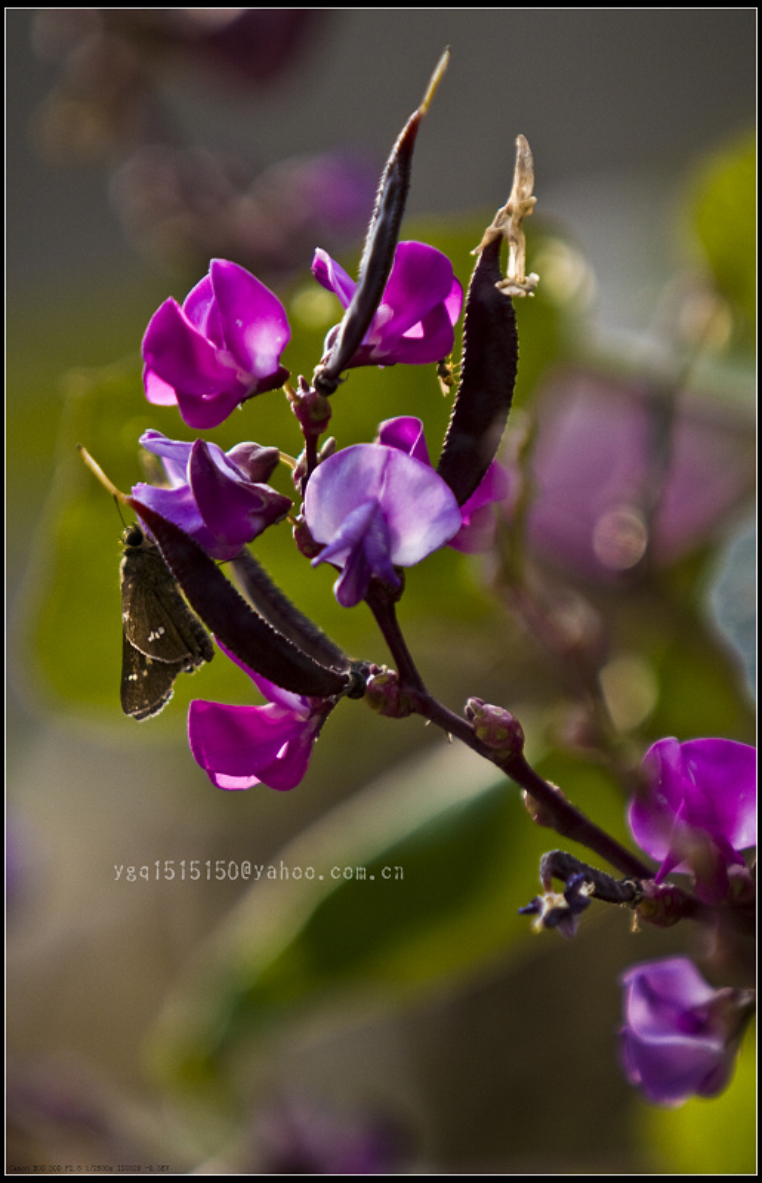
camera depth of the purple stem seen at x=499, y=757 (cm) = 18.2
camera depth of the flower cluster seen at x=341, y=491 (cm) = 17.9
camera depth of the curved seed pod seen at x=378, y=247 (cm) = 17.4
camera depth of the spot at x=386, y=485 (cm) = 17.9
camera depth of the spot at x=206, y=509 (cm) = 18.2
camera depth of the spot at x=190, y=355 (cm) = 19.1
